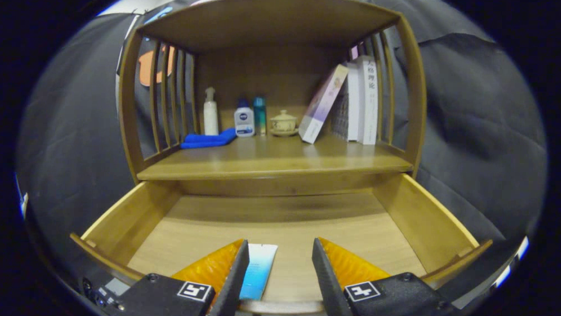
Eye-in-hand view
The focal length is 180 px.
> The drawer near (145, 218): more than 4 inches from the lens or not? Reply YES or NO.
YES.
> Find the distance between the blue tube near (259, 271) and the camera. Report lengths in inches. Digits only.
7
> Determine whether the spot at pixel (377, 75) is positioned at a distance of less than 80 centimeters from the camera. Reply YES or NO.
YES.
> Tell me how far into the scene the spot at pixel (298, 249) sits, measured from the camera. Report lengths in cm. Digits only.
24
